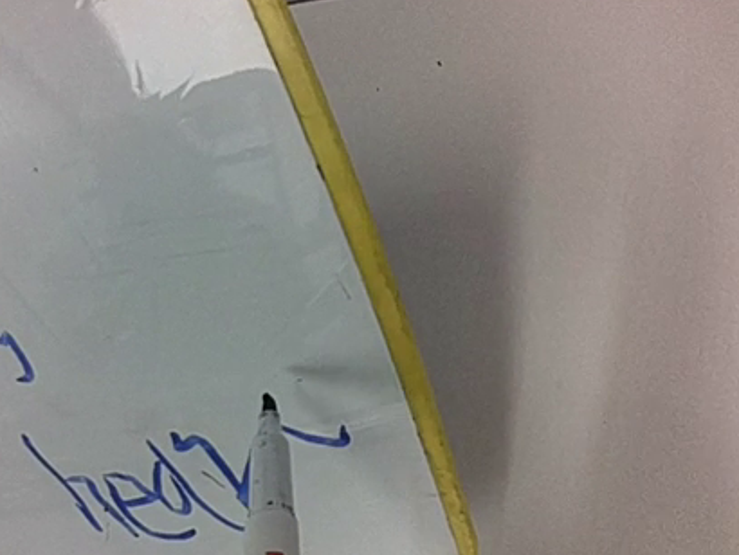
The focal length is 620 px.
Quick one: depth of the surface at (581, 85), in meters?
0.319m
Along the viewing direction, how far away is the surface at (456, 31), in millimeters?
383mm
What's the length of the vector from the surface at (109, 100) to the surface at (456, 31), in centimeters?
31.0cm
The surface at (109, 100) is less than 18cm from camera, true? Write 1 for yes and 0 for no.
1
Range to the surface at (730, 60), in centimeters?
29.6cm
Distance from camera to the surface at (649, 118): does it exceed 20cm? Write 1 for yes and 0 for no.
1
